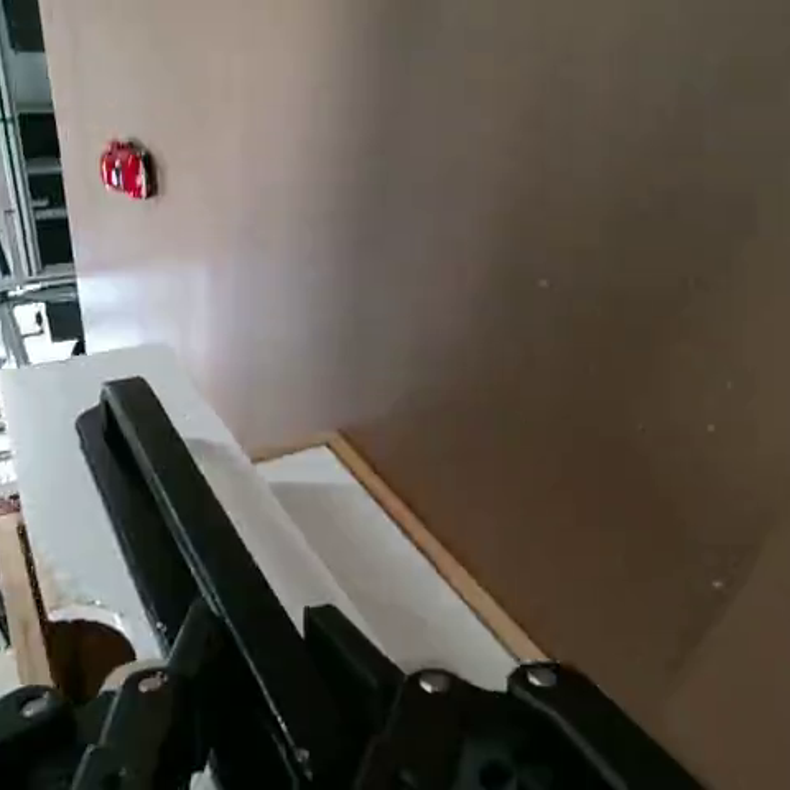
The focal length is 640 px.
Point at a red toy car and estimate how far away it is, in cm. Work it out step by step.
Pixel: (129, 173)
Endpoints: (128, 142), (128, 195)
Span in the image = 195 − 142 = 53 px
True span ≈ 5.9 cm
Depth = focal length × true span ÷ span in the image = 640 × 5.9 ÷ 53 = 71.2 cm
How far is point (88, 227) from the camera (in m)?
1.041
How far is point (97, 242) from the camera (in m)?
0.998
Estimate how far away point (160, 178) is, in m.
0.641
